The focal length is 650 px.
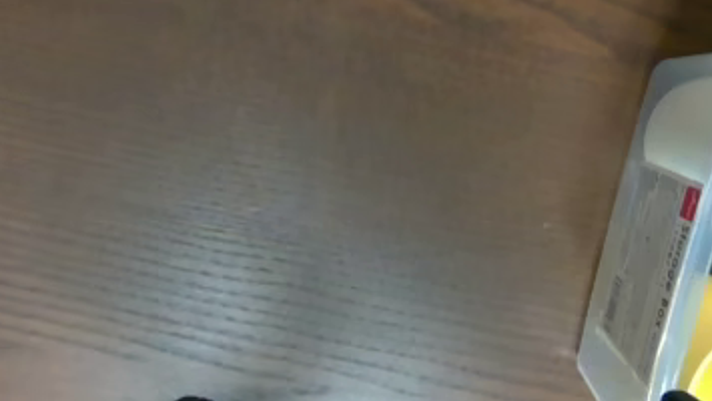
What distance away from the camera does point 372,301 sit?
1.027 feet

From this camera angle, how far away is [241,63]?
28.6cm

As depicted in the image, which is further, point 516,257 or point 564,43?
point 516,257

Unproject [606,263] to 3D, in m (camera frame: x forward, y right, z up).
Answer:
(0.303, 0.121, -0.030)

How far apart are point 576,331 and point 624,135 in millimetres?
101

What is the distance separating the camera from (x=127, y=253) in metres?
0.304

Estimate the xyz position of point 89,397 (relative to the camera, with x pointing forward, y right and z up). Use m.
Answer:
(0.319, -0.124, -0.093)

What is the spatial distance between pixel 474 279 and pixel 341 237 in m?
0.067

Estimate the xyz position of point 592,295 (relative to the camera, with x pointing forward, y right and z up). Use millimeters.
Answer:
(315, 118, -47)

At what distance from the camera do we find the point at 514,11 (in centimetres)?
28.4

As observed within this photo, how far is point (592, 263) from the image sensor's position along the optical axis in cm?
31.3

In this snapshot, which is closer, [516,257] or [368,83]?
[368,83]

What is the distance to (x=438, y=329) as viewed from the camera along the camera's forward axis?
0.318m

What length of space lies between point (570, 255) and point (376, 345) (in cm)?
10.5

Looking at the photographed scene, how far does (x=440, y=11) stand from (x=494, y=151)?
0.068 metres

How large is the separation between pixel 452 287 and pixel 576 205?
72 mm

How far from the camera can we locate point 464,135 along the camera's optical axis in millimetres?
297

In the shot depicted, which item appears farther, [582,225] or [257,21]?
[582,225]

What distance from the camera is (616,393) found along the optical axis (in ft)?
0.873

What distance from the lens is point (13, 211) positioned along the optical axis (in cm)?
29.7

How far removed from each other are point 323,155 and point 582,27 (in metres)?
0.131
